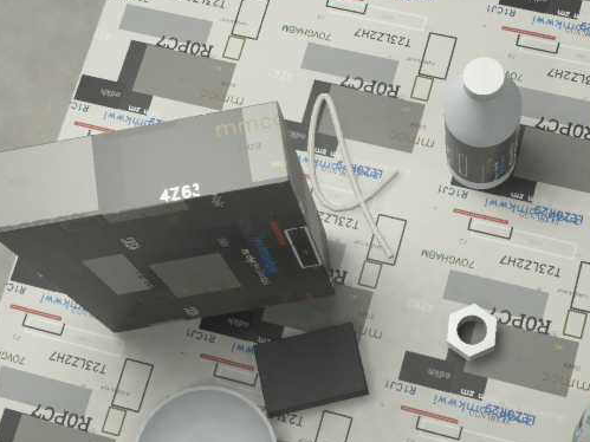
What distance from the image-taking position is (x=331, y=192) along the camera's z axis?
1070mm

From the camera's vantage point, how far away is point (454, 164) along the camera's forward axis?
1.027 metres

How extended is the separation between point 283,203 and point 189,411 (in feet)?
0.905

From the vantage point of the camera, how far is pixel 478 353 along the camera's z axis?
994 mm

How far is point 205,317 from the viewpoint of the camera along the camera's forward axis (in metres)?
1.050

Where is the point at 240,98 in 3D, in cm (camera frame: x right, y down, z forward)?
(-4.9, -10.9, 110.9)

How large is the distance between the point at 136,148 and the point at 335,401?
319mm

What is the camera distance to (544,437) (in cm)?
98.1

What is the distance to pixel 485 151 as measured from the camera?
3.179 ft

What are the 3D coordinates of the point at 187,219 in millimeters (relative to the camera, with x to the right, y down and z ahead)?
(-71, -1, 812)

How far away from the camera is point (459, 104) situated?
935mm

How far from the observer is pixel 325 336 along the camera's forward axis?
100.9 centimetres
